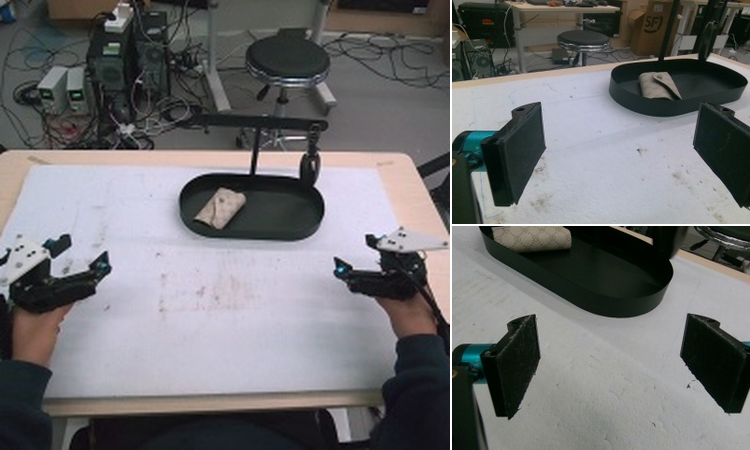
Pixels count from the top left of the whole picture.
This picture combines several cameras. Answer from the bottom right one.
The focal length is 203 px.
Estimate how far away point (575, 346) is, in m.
0.203
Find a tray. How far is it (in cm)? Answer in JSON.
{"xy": [602, 296], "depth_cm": 21.6}
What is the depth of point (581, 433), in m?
0.152
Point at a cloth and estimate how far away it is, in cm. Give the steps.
Pixel: (534, 237)
Edges: (494, 239), (570, 239)
Size in pixels = 570 - 494 = 76 px
True size ≈ 10.5 cm
Distance from the camera = focal length · true size / size in pixels = 203 · 10.5 / 76 = 28.0 cm
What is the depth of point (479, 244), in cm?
30.5
